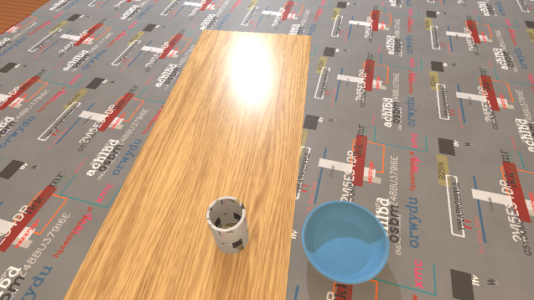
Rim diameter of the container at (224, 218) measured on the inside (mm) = 30
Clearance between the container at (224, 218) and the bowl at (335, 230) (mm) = 52
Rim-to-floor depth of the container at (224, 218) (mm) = 48
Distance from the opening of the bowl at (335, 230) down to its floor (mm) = 17
